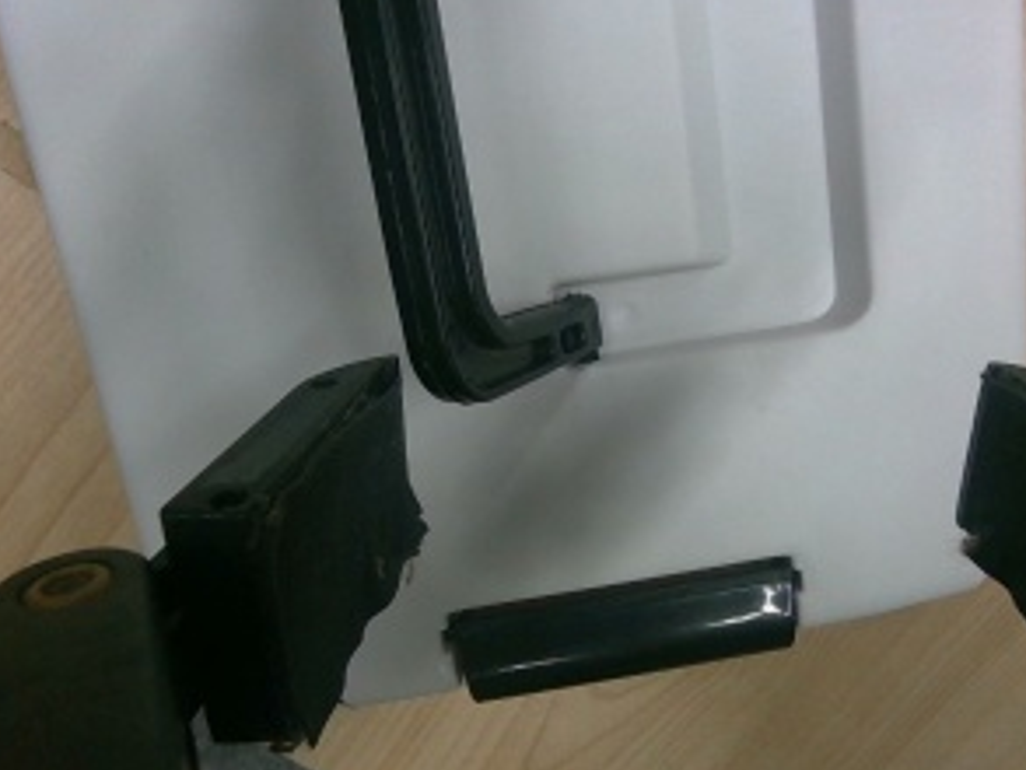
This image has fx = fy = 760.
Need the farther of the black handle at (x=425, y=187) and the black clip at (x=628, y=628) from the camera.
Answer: the black clip
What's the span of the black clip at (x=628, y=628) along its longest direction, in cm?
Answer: Estimated 6.8 cm.
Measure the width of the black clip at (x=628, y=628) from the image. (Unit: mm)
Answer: Roughly 18 mm.
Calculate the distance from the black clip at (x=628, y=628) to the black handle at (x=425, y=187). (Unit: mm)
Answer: Roughly 94 mm in a straight line.
